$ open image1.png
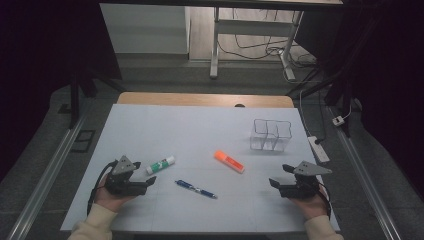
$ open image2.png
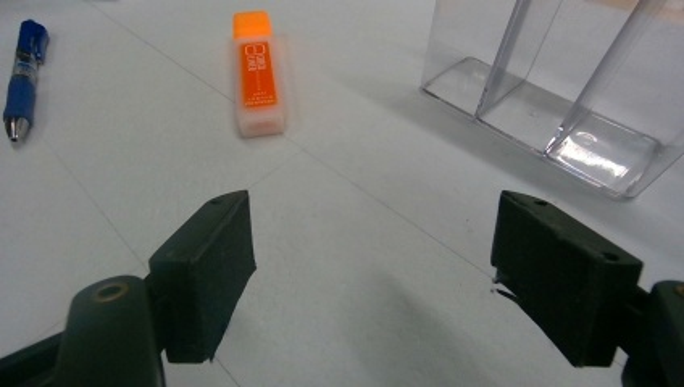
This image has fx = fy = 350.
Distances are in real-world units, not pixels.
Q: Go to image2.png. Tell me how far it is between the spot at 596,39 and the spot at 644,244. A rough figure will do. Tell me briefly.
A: About 91 millimeters, straight-line.
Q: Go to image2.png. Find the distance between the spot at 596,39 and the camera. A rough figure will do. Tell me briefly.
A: About 143 millimeters from the camera.
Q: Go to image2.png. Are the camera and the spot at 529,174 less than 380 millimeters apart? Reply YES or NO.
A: YES
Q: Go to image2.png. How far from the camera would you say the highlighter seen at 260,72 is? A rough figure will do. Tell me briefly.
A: Around 205 millimeters.
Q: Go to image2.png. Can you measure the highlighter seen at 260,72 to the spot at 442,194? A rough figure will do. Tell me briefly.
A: Looks like 124 millimeters.
